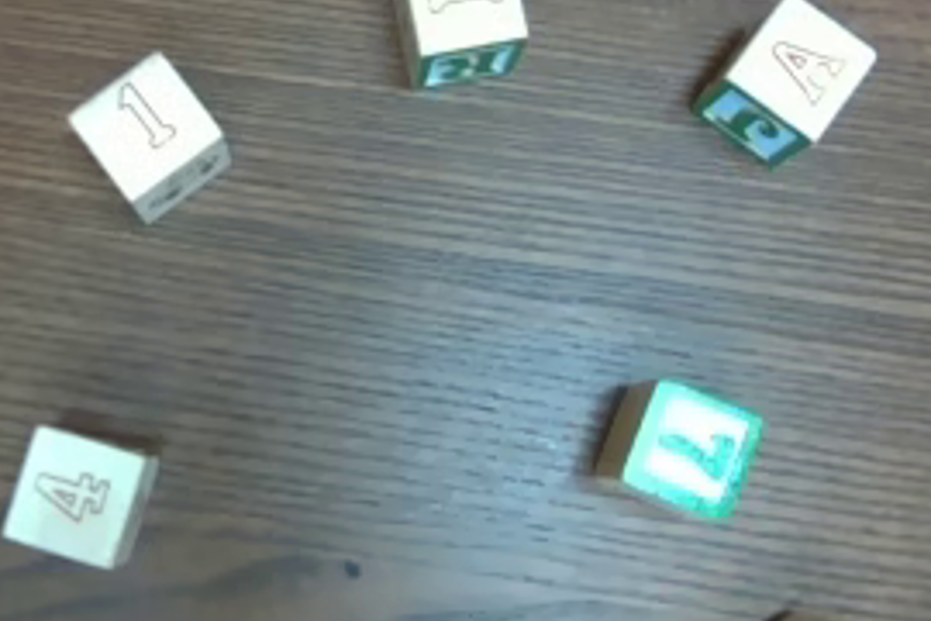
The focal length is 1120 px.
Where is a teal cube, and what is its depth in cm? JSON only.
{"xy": [677, 453], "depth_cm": 28.6}
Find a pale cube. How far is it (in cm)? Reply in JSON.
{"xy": [146, 129], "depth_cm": 29.4}
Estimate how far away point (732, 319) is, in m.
0.323
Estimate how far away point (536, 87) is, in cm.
33.0
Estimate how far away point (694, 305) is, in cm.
32.3
